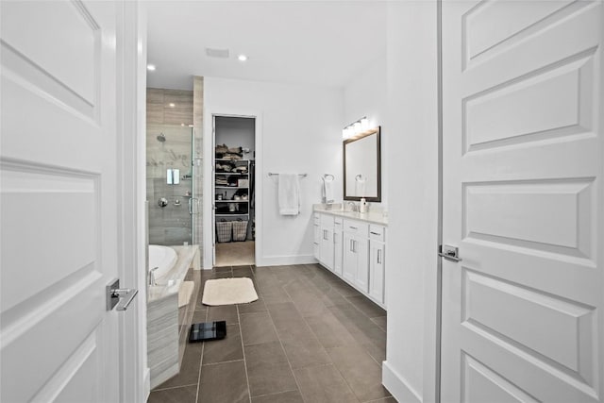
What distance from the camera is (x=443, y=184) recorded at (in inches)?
52.6

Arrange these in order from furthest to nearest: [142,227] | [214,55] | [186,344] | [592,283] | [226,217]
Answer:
[226,217] > [214,55] > [186,344] > [142,227] > [592,283]

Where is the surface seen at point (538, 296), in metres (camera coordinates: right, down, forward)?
(0.71, 0.29, 0.96)

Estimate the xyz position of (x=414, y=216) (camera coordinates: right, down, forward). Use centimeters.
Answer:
(55, 7, 156)

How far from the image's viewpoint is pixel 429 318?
1402mm

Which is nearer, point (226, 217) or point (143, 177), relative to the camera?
point (143, 177)

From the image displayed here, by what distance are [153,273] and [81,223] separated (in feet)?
5.50

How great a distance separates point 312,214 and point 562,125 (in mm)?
4097

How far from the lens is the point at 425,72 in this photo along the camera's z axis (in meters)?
1.44

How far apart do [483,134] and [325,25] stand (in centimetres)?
254

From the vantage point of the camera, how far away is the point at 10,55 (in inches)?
17.5

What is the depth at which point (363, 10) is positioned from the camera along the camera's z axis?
2.89 m

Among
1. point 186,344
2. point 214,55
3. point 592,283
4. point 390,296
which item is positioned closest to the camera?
point 592,283

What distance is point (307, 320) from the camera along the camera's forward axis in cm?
271

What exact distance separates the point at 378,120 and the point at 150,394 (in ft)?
11.6

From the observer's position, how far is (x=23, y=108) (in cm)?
47

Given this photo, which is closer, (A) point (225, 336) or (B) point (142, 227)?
(B) point (142, 227)

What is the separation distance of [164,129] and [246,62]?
133cm

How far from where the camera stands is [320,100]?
4.95 meters

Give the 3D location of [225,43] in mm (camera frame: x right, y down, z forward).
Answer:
(-855, -1751, 3535)

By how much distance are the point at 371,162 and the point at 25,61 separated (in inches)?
153

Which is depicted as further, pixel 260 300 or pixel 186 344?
pixel 260 300

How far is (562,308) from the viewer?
89cm
